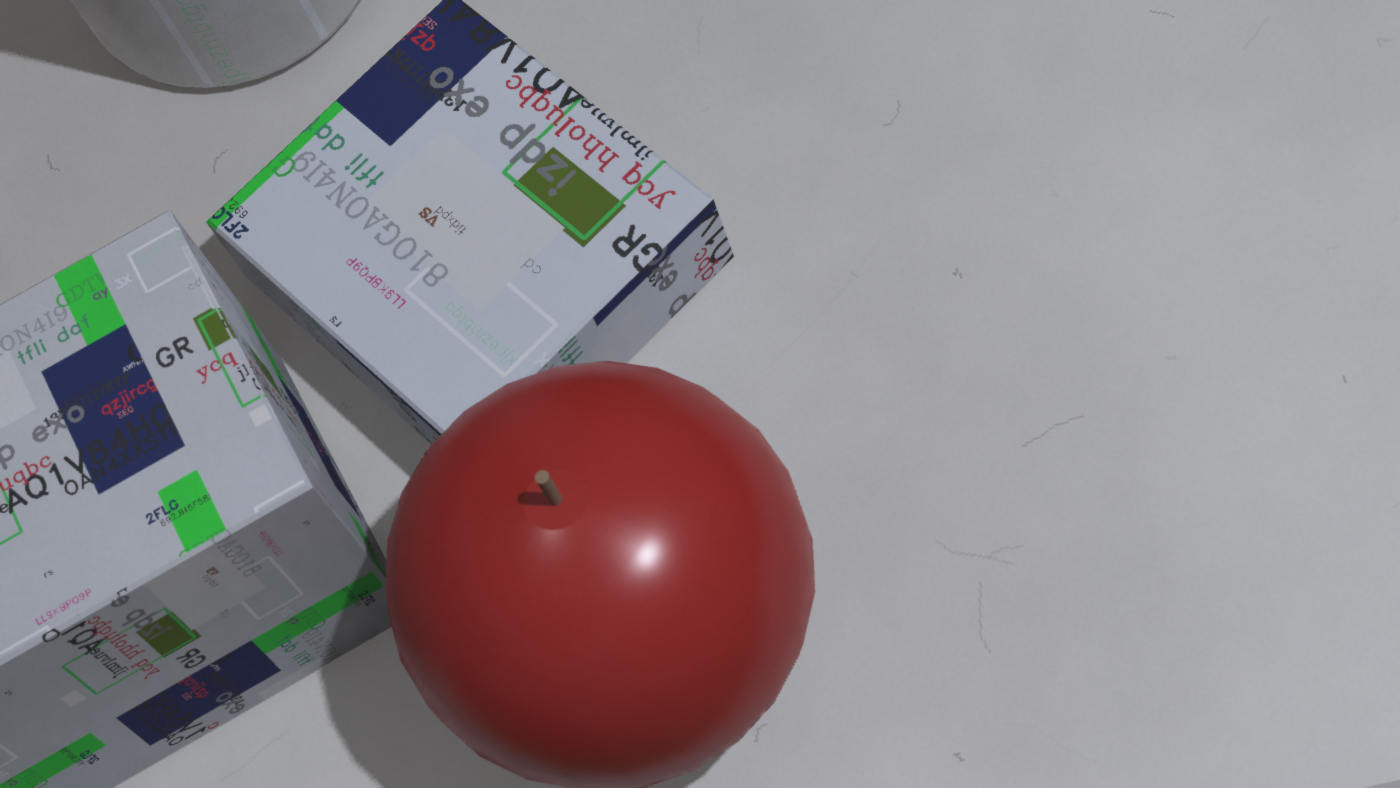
<question>What's the depth of the box at pixel x=470, y=225 in this frame?</question>
<answer>537mm</answer>
<question>am i right that the spot at x=708, y=147 is further from camera than the spot at x=753, y=575
Return a boolean.</question>
<answer>true</answer>
<question>Find the distance between the spot at x=87, y=400 and the camera.</question>
<answer>487mm</answer>
<question>I'm wondering how far the box at pixel x=470, y=225 is from the spot at x=1096, y=730.</question>
<answer>164mm</answer>
<question>Are the camera and the spot at x=1096, y=730 separated by more than 300mm? Return a boolean.</question>
<answer>true</answer>
<question>need distance the spot at x=708, y=147 to the spot at x=804, y=481</question>
<answer>83mm</answer>
<question>How far is the spot at x=668, y=433 away from the spot at x=87, y=400?</question>
<answer>112mm</answer>
